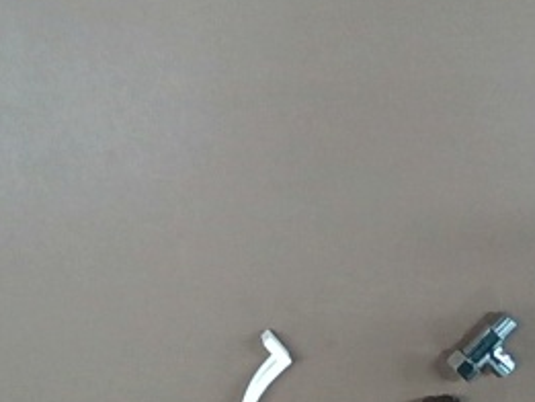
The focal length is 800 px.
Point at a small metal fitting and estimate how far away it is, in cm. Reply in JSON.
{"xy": [484, 353], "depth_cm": 60.9}
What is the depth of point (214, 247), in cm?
60.9
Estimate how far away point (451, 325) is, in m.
0.624
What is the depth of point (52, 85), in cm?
59.1
